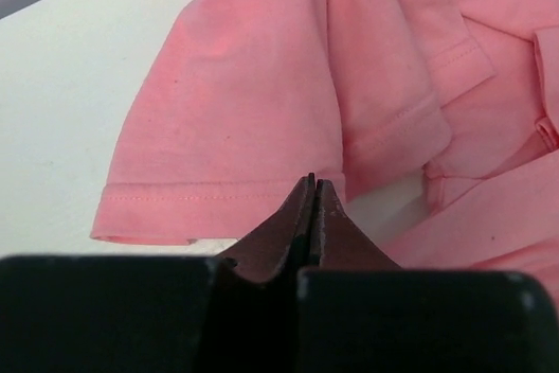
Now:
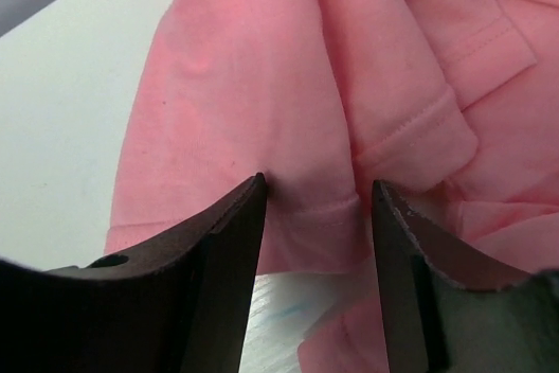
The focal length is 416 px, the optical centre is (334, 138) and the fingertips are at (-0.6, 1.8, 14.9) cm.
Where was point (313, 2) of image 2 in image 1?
[323, 10]
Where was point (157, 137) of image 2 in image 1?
[164, 109]
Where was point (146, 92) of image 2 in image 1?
[160, 70]
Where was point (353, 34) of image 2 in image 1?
[365, 39]
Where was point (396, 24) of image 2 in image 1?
[400, 35]
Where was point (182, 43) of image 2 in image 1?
[202, 32]
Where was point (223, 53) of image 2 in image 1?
[239, 43]
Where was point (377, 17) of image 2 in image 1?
[386, 28]
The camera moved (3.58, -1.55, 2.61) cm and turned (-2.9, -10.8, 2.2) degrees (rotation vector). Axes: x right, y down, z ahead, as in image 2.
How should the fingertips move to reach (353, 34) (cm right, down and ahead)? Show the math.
In image 1: (365, 39)
Lens distortion: small
With the camera's turn undone = (365, 39) rotated by (2.9, 10.8, -2.2) degrees = (442, 10)
Shift in x = 442 - 353 = 89 px
Pixels from centre = 442 - 334 = 108 px
Depth = (focal length * move right - pixels from centre * move ahead) / shift = (416 * 3.58 - 108 * 2.61) / 89 = (1489.28 - 281.88) / 89 = 1207.4 / 89 = 13.6 cm
Right of the camera = (x - centre x) * depth / focal length = (353 - 334) * 13.6 / 416 = 0.6 cm
Down from the camera = (y - centre y) * depth / focal length = (34 - 138) * 13.6 / 416 = -3.4 cm
From the fingertips = (right, down, depth) - fingertips = (0.6, -3.4, 13.6) - (-0.6, 1.8, 14.9) = (1.2, -5.2, -1.3) cm
Between the fingers? no
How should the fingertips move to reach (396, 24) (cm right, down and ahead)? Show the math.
In image 1: (400, 35)
Lens distortion: small
With the camera's turn undone = (400, 35) rotated by (2.9, 10.8, -2.2) degrees = (481, 2)
Shift in x = 481 - 396 = 85 px
Pixels from centre = 481 - 334 = 147 px
Depth = (focal length * move right - pixels from centre * move ahead) / shift = (416 * 3.58 - 147 * 2.61) / 85 = (1489.28 - 383.67) / 85 = 1105.61 / 85 = 13.0 cm
Right of the camera = (x - centre x) * depth / focal length = (396 - 334) * 13.0 / 416 = 1.9 cm
Down from the camera = (y - centre y) * depth / focal length = (24 - 138) * 13.0 / 416 = -3.6 cm
From the fingertips = (right, down, depth) - fingertips = (1.9, -3.6, 13.0) - (-0.6, 1.8, 14.9) = (2.5, -5.4, -1.9) cm
Between the fingers? no
